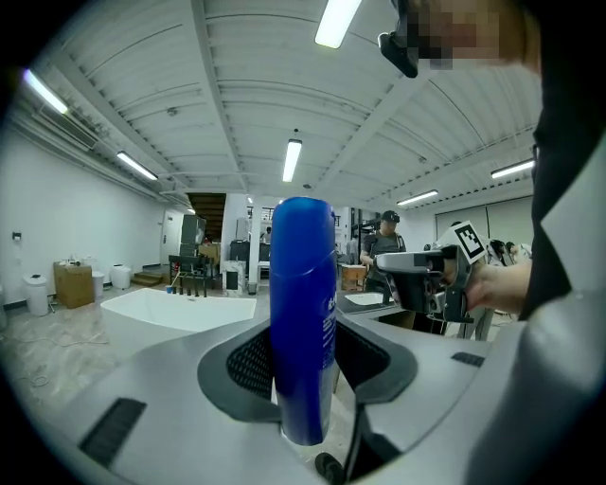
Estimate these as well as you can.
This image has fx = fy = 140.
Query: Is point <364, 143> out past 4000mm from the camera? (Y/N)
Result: N
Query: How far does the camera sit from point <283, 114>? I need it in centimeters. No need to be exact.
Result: Estimated at 150cm.
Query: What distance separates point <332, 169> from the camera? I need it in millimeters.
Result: Depth: 2673mm.
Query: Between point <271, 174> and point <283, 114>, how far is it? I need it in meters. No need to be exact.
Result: About 1.80m, straight-line.
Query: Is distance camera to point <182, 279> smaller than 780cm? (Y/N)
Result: Y
